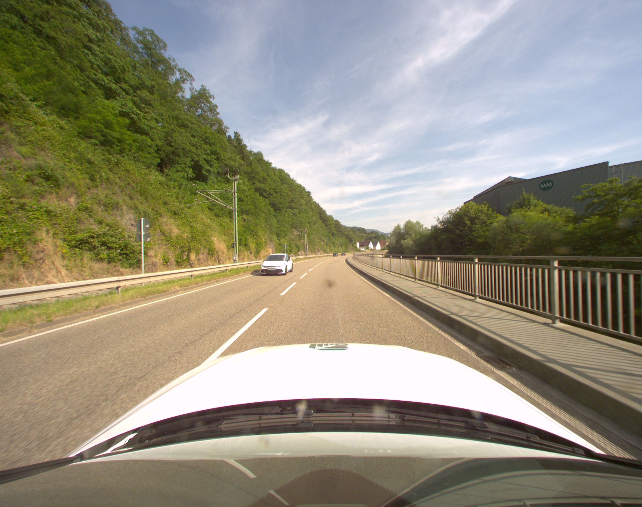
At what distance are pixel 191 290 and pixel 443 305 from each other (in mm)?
9630

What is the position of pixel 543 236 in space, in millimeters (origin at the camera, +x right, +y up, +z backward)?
(25939, 1869, -28555)

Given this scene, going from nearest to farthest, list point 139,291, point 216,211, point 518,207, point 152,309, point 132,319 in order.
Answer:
point 132,319, point 152,309, point 139,291, point 216,211, point 518,207

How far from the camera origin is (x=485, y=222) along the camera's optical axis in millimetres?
47822

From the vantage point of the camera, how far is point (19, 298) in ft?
16.9

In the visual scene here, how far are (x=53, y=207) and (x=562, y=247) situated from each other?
4305cm

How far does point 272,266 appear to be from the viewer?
17543 mm

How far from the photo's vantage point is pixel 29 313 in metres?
5.11

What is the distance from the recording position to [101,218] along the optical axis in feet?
54.3

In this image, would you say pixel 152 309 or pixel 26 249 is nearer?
pixel 152 309

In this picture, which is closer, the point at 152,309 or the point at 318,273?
the point at 152,309

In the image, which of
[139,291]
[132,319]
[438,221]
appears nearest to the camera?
[132,319]

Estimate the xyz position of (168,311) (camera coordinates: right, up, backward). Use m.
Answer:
(-4.24, -1.58, -6.46)

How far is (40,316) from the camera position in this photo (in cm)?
514

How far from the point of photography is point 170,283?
9.86m

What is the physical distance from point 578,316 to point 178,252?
94.6 ft

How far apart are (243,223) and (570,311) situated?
159 ft

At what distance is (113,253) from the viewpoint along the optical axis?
56.3 ft

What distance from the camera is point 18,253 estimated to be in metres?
11.9

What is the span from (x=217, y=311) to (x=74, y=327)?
277cm

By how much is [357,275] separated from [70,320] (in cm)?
1368

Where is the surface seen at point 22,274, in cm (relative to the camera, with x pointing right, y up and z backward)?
(-1513, -112, -1199)

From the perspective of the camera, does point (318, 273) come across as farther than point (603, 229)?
No
